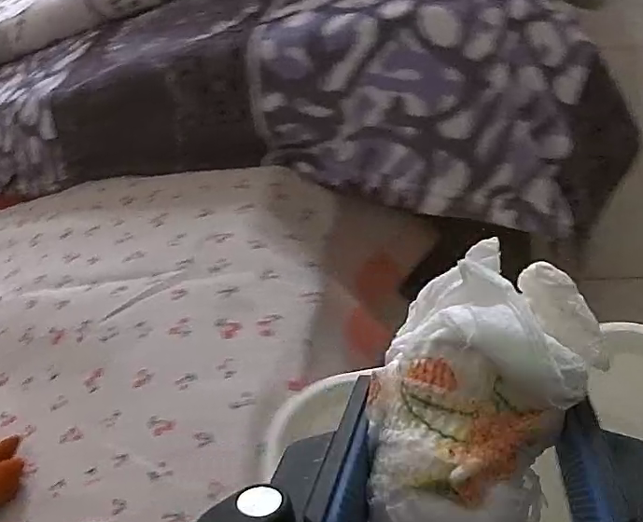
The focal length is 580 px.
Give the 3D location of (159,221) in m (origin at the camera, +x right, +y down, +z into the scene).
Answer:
(-0.135, -0.031, 0.463)

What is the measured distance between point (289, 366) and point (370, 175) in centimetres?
20.4

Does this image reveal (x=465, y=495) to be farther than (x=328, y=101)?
No

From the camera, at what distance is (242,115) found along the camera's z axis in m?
0.495

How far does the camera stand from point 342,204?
19.77 inches

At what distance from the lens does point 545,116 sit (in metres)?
0.418

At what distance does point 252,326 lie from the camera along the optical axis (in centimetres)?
35.2

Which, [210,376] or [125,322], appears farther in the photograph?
[125,322]

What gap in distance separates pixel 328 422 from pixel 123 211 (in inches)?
11.43

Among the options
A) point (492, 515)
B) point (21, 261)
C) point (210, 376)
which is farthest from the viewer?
point (21, 261)

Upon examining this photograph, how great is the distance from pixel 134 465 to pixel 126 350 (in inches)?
3.48

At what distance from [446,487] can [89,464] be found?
296 mm

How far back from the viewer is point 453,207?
446mm

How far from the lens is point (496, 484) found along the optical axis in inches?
3.58

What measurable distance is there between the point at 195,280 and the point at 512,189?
9.76 inches

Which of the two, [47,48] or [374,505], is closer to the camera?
[374,505]

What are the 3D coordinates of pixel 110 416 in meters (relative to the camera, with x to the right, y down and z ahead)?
(-0.137, 0.095, 0.339)

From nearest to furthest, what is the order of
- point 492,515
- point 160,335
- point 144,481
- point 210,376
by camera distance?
point 492,515 → point 144,481 → point 210,376 → point 160,335

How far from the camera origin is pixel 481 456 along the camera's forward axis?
3.54 inches

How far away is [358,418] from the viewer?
0.341 ft

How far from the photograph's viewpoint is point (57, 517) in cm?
30.0

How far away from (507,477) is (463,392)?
0.057 feet

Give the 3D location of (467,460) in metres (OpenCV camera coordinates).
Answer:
(0.023, 0.033, 0.090)
